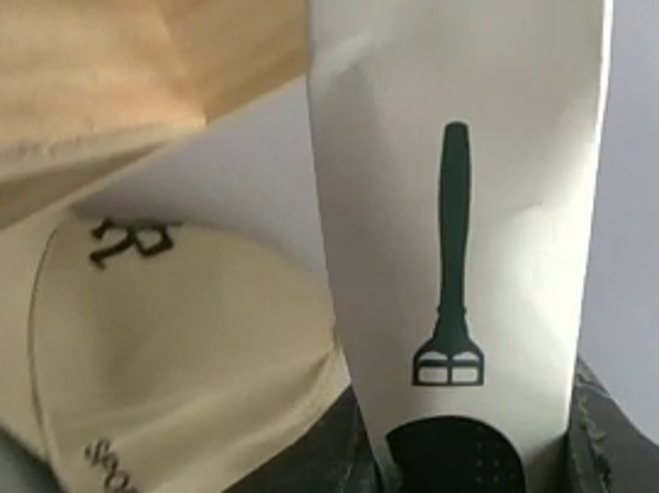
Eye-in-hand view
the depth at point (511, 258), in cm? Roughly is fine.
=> 10 centimeters.
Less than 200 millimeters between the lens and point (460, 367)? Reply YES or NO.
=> YES.
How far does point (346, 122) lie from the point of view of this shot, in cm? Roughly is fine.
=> 10 centimeters.
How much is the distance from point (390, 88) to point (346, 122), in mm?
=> 6 millimeters.
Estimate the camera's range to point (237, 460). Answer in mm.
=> 488 millimeters.
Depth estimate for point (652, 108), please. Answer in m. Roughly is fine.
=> 0.46 meters.
